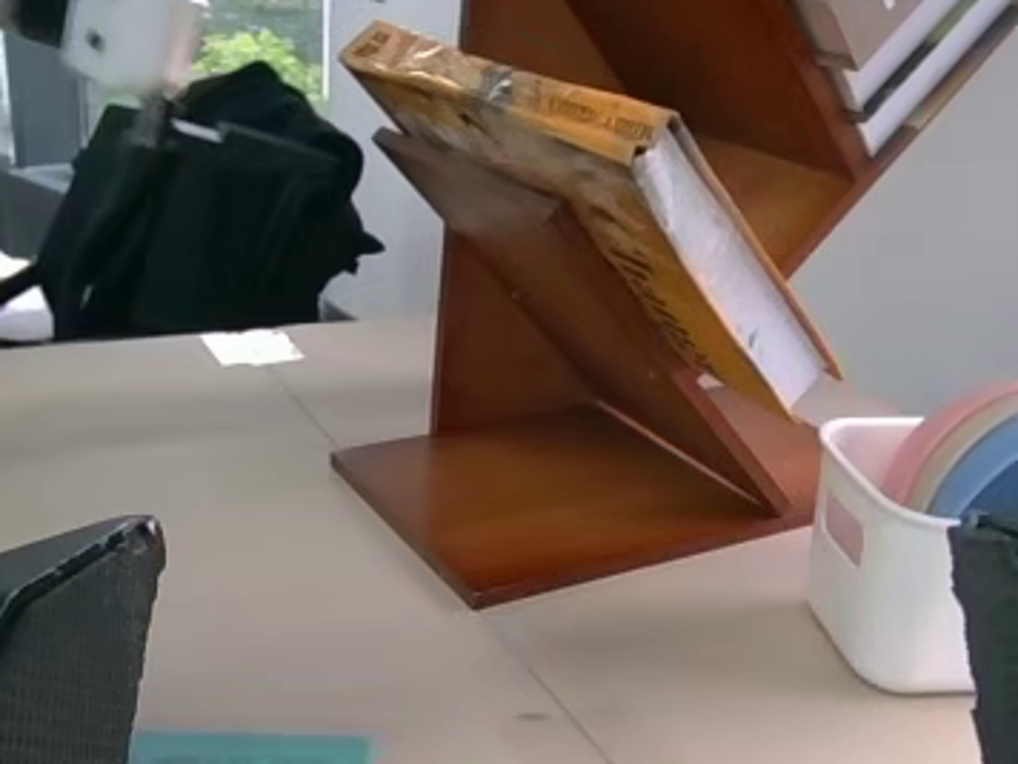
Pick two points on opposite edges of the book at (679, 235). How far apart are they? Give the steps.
Actual size: about 19.8 cm
Edges: (443, 43), (835, 363)
Size in the image = sqrt((835 - 443)^2 + (363 - 43)^2) = 506 px
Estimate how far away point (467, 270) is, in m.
0.62
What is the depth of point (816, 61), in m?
0.47
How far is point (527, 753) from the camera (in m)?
0.42
